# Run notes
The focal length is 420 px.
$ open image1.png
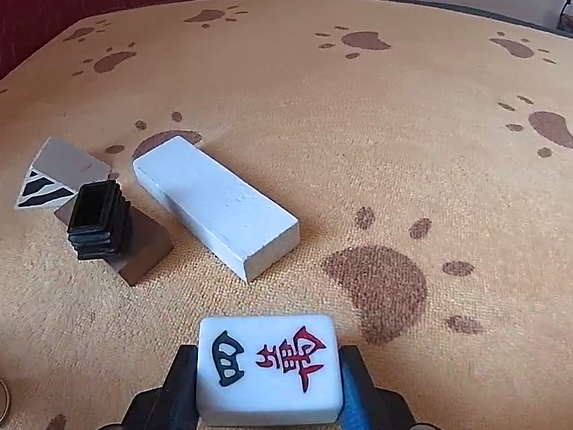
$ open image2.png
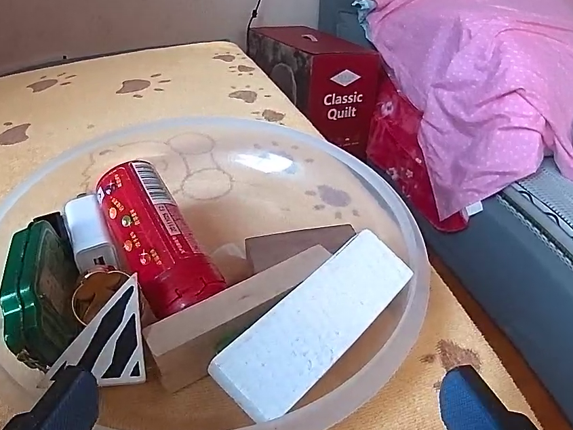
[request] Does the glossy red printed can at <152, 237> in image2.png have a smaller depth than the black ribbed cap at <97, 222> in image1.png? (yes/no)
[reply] no
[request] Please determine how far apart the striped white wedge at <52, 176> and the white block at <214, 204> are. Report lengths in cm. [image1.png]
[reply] ~9.2 cm
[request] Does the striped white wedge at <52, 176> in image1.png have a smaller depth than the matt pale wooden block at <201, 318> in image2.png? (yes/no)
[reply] no
